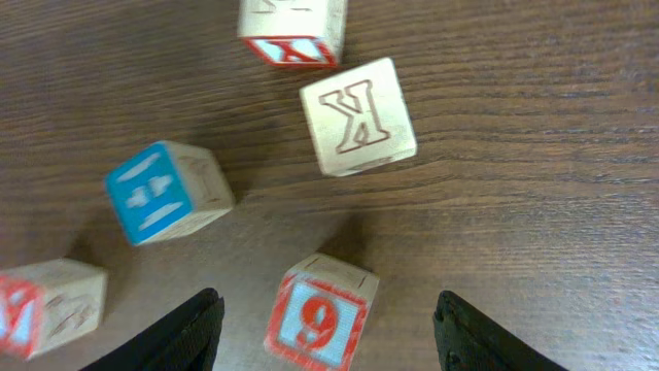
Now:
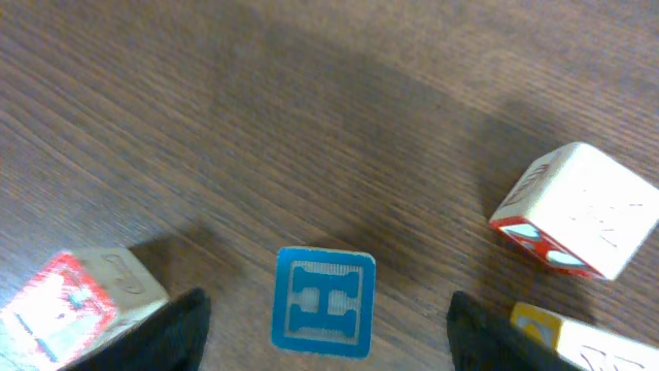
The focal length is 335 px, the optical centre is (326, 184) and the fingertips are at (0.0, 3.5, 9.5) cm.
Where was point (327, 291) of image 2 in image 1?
[148, 182]
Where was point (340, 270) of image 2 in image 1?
[148, 163]
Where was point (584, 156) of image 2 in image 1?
out of view
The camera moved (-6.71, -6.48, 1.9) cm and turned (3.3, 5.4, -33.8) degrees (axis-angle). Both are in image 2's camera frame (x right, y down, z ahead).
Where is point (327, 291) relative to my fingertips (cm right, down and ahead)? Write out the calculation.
In image 1: (148, 182)
Lens distortion: small
Without the rotation = (148, 182) rotated by (-3.3, -5.4, 33.8) degrees = (136, 88)
Disparity in y = 88 - 291 = -203 px
Pixels from centre = 88 - 184 = -96 px
Depth = (focal length · move down - pixels from centre · move ahead) / disparity = (335 · (-6.48) - (-96) · 1.9) / (-203) = (-2170.8 - (-182.4)) / (-203) = -1988.4 / (-203) = 9.8 cm
Right of the camera = (x - centre x) · depth / focal length = (327 - 326) · 9.8 / 335 = 0.0 cm
Down from the camera = (y - centre y) · depth / focal length = (291 - 184) · 9.8 / 335 = 3.1 cm
Offset = (right, down, depth) - fingertips = (0.0, 3.1, 9.8) - (0.0, 3.5, 9.5) = (0.0, -0.4, 0.3) cm
Between the fingers? yes
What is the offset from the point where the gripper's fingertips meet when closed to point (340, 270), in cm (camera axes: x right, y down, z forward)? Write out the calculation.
In image 1: (148, 163)
Lens distortion: small
Without the rotation = (148, 163) rotated by (-3.3, -5.4, 33.8) degrees = (148, 72)
Disparity in y = 72 - 270 = -198 px
Pixels from centre = 72 - 184 = -112 px
Depth = (focal length · move down - pixels from centre · move ahead) / disparity = (335 · (-6.48) - (-112) · 1.9) / (-198) = (-2170.8 - (-212.8)) / (-198) = -1958 / (-198) = 9.9 cm
Right of the camera = (x - centre x) · depth / focal length = (340 - 326) · 9.9 / 335 = 0.4 cm
Down from the camera = (y - centre y) · depth / focal length = (270 - 184) · 9.9 / 335 = 2.5 cm
Offset = (right, down, depth) - fingertips = (0.4, 2.5, 9.9) - (0.0, 3.5, 9.5) = (0.4, -1.0, 0.4) cm
Between the fingers? maybe
